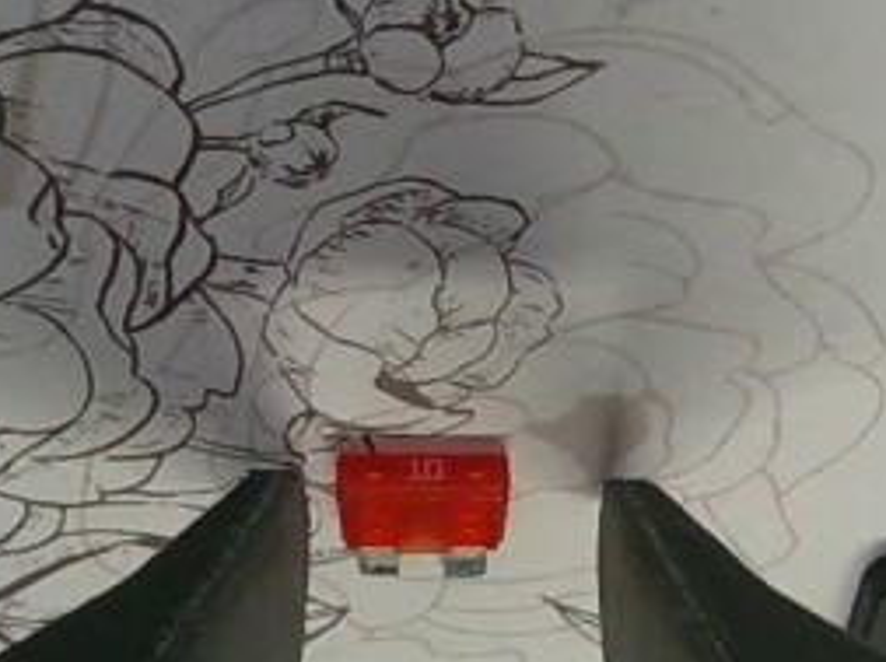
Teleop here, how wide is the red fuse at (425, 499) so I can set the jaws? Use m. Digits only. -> 0.018
